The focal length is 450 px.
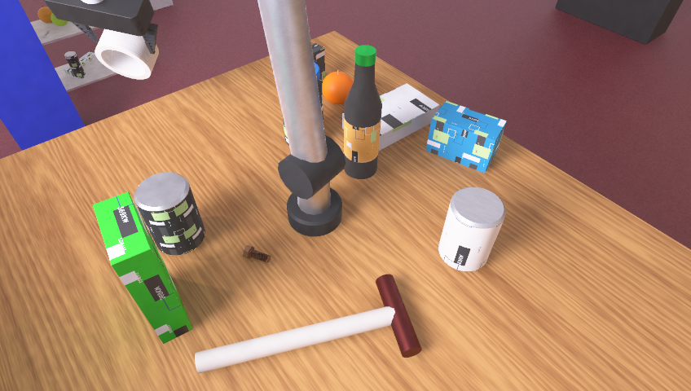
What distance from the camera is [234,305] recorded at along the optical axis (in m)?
0.624

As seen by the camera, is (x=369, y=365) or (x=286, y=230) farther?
(x=286, y=230)

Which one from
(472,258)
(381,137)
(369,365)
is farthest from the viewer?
(381,137)

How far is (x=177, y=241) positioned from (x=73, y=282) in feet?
0.517

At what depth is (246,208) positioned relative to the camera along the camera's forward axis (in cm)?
74.3

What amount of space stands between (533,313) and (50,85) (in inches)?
70.62

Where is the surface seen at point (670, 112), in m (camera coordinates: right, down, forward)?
(1.596, -0.407, 2.215)

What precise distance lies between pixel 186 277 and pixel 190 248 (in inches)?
1.77

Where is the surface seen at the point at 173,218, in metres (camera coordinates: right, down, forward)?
(-0.236, 0.032, 0.619)

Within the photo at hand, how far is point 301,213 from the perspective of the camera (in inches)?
27.25

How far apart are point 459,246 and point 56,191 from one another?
0.671m

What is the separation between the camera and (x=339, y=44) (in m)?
1.109

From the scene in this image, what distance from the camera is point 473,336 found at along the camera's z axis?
59.6 cm

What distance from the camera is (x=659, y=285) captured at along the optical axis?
650 millimetres

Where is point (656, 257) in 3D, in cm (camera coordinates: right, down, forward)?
(47.1, 9.5, 68.3)

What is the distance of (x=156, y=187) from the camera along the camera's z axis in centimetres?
62.3

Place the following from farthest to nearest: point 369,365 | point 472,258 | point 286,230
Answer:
point 286,230
point 472,258
point 369,365

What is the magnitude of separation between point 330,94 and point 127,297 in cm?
51.9

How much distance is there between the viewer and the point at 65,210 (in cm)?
73.8

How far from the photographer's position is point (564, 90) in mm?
2335

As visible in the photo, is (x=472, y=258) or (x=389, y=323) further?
(x=472, y=258)

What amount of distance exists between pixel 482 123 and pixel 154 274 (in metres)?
0.572
